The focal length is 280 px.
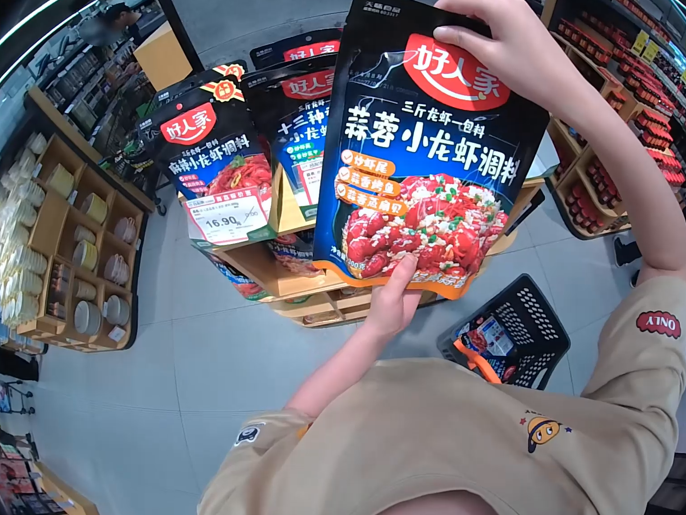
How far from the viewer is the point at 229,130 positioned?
1.166ft

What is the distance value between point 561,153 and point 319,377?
2019 millimetres

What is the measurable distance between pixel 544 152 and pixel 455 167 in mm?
453

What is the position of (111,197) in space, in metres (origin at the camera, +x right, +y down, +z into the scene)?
(-1.893, -0.511, 1.625)

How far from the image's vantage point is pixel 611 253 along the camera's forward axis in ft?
4.677

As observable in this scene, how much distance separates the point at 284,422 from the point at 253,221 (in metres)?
0.321

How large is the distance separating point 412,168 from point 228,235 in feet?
1.253

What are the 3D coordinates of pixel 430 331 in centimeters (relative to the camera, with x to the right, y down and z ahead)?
(46.8, 39.2, 139.1)

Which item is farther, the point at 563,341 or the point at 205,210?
the point at 563,341

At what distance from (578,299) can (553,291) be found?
309mm

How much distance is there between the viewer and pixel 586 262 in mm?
1494

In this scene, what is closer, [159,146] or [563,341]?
[159,146]

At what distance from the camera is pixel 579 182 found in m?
1.327

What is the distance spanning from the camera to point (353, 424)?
0.237 m

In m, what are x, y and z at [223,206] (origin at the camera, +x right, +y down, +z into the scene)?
(-0.199, -0.085, 0.425)

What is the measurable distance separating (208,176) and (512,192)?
429 mm

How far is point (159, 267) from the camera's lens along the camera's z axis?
1.798 meters

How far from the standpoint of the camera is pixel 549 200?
1.655m

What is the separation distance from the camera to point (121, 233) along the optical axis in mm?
1695

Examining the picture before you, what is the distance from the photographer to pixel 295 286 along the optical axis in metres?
0.872
